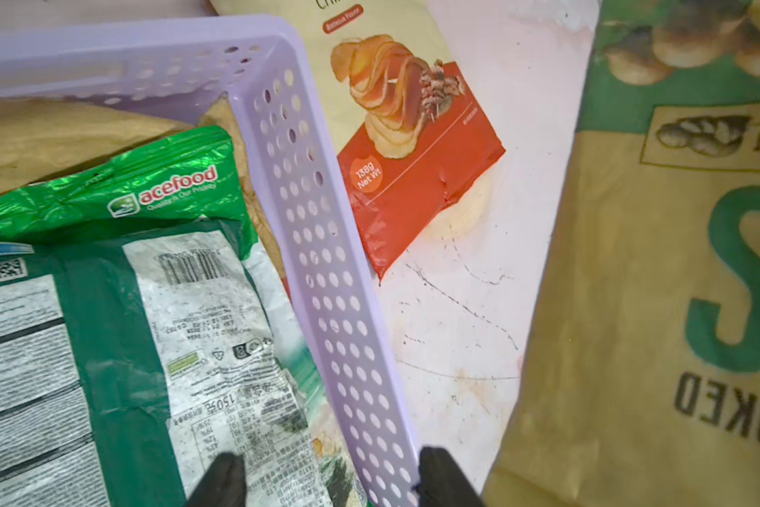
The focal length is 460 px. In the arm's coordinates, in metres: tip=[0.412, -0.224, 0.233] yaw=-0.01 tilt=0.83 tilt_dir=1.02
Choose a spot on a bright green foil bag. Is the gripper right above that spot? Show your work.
Bright green foil bag: at (140, 186)
Spot straight below the gripper: (178, 386)
Gap right in the picture ≈ -0.025 m
Gap up in the picture ≈ 0.097 m
Picture right, in the arm's axes = (cos(yaw), sin(yaw)) = (cos(-0.01), sin(-0.01)) = (1.000, -0.010)
Picture up, in the arm's axes = (-sin(yaw), cos(yaw)) = (0.010, 1.000)
Move = gap right × picture right + gap up × picture up = -0.025 × (1.000, -0.010) + 0.097 × (0.010, 1.000) = (-0.024, 0.097) m
Goal = tip + move = (0.412, -0.224) + (-0.024, 0.097) = (0.388, -0.127) m
Length of the move = √((-0.024)² + 0.097²) = 0.100 m
Lined up (within 0.02 m)? 0.100 ≥ 0.02, so no
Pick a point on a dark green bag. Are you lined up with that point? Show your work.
Dark green bag: at (26, 399)
Spot straight below the gripper: (178, 386)
Gap right in the picture ≈ -0.064 m
Gap up in the picture ≈ -0.001 m
Picture right, in the arm's axes = (cos(yaw), sin(yaw)) = (cos(-0.01), sin(-0.01)) = (1.000, -0.010)
Picture up, in the arm's axes = (-sin(yaw), cos(yaw)) = (0.010, 1.000)
Move = gap right × picture right + gap up × picture up = -0.064 × (1.000, -0.010) + (-0.001) × (0.010, 1.000) = (-0.064, 0.000) m
Goal = tip + move = (0.412, -0.224) + (-0.064, 0.000) = (0.348, -0.224) m
Length of the move = √((-0.064)² + 0.000²) = 0.064 m
Lined up (within 0.02 m)? 0.064 ≥ 0.02, so no
